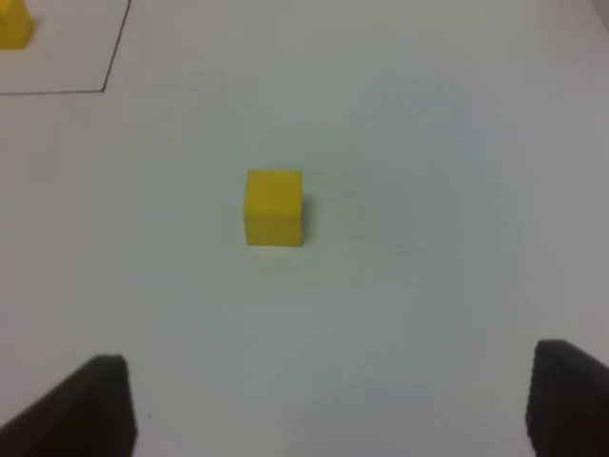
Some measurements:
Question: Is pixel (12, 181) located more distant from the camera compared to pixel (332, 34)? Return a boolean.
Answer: false

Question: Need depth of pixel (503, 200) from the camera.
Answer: 44.4 centimeters

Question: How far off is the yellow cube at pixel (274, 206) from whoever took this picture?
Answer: 38.9 centimeters

